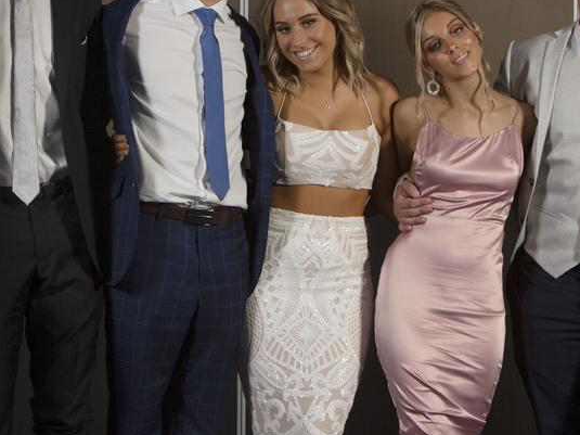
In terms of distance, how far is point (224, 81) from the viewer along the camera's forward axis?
301cm

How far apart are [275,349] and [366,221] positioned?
1.32 meters

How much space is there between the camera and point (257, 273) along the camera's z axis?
3.09m

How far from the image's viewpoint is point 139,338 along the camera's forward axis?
9.83ft

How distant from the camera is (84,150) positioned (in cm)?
296

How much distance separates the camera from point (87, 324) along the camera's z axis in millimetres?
3072

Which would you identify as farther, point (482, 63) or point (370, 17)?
point (370, 17)

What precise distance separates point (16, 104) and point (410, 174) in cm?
106

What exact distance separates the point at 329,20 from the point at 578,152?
78cm

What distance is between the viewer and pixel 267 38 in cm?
316

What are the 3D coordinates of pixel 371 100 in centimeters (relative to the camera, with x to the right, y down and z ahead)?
(23, -33, 316)

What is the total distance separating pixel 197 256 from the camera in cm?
297

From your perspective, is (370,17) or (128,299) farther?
(370,17)

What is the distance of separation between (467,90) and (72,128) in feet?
3.51

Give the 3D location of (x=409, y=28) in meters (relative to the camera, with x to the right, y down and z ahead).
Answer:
(0.33, -0.53, 3.10)

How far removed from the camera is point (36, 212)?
2962mm

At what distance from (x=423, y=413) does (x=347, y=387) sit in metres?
0.22

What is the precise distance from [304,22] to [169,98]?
426 mm

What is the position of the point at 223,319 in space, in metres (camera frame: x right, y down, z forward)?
(-0.17, 0.27, 3.03)

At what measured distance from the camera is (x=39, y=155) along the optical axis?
2978 mm

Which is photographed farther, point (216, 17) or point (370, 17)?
point (370, 17)
